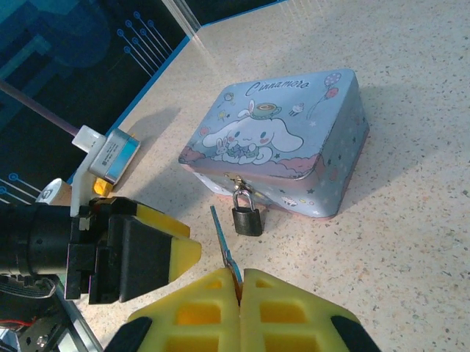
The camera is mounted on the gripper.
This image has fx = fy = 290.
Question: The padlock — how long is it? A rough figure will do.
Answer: 5 cm

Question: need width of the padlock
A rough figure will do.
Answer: 3 cm

